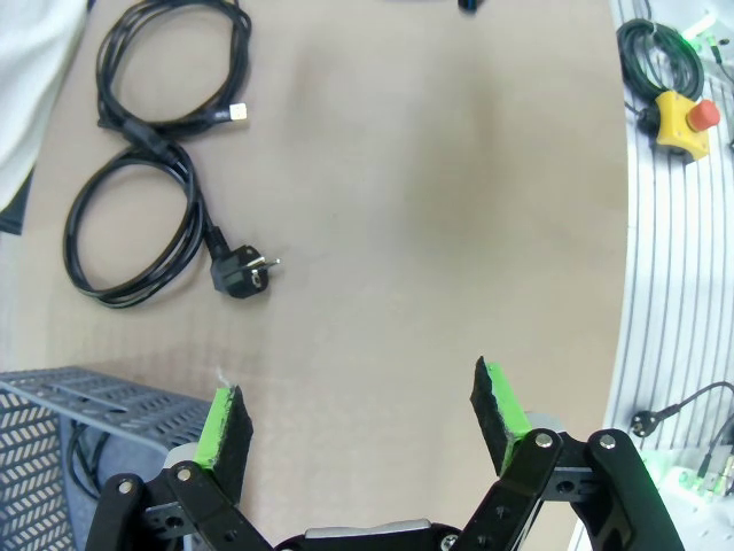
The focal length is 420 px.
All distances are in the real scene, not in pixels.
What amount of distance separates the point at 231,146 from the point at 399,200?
0.151 metres

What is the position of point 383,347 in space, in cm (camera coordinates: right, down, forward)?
(1.2, 5.1, 32.0)

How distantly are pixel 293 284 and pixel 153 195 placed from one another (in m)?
0.154

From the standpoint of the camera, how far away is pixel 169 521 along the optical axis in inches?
3.36

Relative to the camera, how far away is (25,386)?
0.217 metres

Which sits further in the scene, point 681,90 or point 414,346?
point 681,90

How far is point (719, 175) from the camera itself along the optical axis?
45.4 centimetres

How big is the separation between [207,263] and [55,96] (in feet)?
0.962

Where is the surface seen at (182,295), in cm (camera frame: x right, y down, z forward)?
(-15.6, 1.2, 32.7)

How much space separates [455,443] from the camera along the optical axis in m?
0.315

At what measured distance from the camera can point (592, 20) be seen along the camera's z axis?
326 mm

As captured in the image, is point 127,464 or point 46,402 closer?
point 46,402

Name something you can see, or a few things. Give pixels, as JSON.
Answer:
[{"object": "USB cable", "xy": [232, 113]}, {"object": "wall-plug cable", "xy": [239, 274]}]

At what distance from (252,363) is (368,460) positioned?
0.402 feet

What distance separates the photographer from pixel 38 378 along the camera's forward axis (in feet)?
0.809

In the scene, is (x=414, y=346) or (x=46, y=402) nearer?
(x=46, y=402)

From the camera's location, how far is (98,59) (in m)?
0.339

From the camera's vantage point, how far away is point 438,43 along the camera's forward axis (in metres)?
0.329
